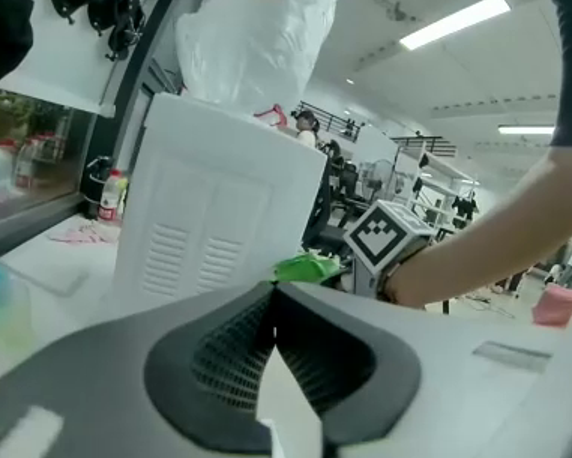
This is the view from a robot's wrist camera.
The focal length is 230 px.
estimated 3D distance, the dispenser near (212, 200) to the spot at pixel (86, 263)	19.5 inches.
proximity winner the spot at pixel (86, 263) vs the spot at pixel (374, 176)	The spot at pixel (86, 263).
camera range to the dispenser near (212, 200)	11.9 inches.
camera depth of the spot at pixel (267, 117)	14.0 inches.
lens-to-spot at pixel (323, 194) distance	62.7 inches.
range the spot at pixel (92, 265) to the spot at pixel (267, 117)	23.5 inches.
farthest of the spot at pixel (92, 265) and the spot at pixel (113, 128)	The spot at pixel (113, 128).
